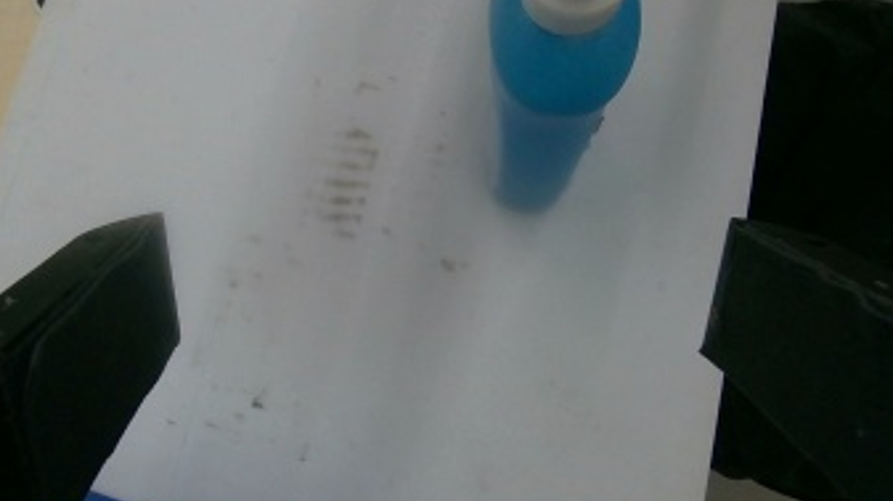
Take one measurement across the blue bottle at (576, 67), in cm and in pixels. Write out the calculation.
True size ≈ 4.6 cm
Endpoints: (494, 67), (629, 67)
Size in the image = 629 − 494 = 135 px
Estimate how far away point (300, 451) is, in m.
0.343
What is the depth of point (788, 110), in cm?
43.8
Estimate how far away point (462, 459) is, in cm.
32.9
